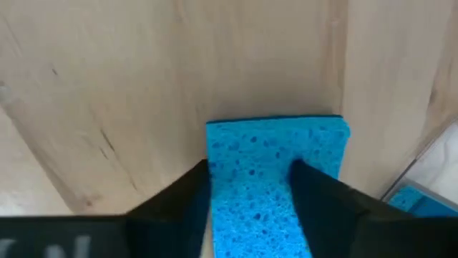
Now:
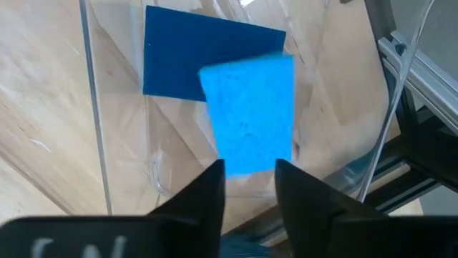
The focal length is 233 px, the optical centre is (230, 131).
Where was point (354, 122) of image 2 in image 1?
out of view
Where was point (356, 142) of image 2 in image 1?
out of view
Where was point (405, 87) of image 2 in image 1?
out of view
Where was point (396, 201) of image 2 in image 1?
out of view
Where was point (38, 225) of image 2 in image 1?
on the gripper
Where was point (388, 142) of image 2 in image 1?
out of view
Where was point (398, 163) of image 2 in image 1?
out of view
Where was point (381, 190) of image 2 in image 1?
out of view
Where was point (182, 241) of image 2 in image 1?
on the gripper
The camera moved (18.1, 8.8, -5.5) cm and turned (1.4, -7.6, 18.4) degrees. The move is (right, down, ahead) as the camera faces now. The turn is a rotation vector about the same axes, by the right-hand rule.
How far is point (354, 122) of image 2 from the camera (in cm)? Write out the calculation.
Match in image 1: out of view, so can't triangulate
Depth by eye ≈ 23.5 cm
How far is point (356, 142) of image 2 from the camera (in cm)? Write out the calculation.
Match in image 1: out of view, so can't triangulate
Depth by eye ≈ 24.4 cm
